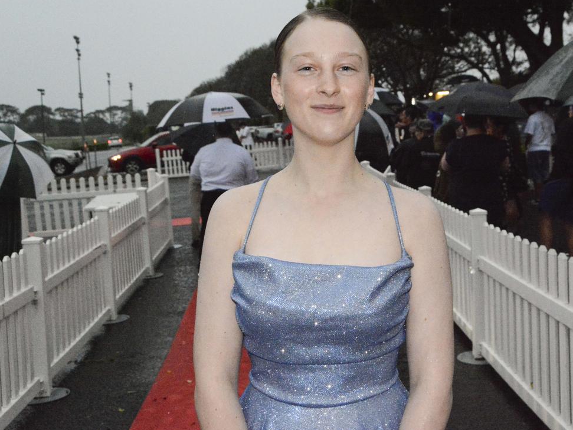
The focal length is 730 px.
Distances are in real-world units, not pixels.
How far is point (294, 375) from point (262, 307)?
0.68ft

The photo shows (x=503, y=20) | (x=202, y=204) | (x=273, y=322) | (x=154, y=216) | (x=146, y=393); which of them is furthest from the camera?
(x=503, y=20)

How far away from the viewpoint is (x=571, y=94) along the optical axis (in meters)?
5.46

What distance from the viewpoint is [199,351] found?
188cm

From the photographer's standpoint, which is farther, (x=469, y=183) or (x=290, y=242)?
(x=469, y=183)

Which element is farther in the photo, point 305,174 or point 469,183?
point 469,183

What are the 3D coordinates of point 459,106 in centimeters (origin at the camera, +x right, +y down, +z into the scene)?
(219, -138, 924)

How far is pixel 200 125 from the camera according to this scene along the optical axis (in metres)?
12.2

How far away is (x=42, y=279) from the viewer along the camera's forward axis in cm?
576

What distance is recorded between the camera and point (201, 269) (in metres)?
1.96

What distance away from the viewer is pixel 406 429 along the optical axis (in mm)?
1781

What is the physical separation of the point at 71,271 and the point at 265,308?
517 cm

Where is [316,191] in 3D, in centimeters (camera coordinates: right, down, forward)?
(8, -6, 197)

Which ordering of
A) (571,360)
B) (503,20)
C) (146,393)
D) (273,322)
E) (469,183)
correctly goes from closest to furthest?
(273,322) → (571,360) → (146,393) → (469,183) → (503,20)

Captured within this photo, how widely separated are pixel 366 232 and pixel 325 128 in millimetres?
288

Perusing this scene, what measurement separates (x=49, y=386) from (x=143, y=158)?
84.7 feet

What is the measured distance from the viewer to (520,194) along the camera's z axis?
16855mm

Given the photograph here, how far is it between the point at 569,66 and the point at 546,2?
18339 mm

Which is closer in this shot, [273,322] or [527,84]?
[273,322]

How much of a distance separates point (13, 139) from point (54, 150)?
30087mm

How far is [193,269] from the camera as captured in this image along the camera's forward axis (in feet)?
35.5

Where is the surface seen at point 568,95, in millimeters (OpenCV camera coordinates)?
(2106, -890, 5444)

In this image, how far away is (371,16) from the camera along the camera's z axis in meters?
35.4
